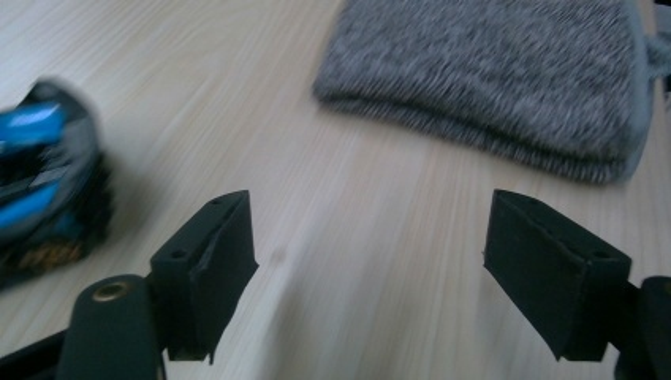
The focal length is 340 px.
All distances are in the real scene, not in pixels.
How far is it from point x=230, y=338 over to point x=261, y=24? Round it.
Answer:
7 in
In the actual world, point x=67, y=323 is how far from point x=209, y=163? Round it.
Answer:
3 in
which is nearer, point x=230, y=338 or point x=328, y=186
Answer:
point x=230, y=338
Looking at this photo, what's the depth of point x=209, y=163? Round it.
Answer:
6 in
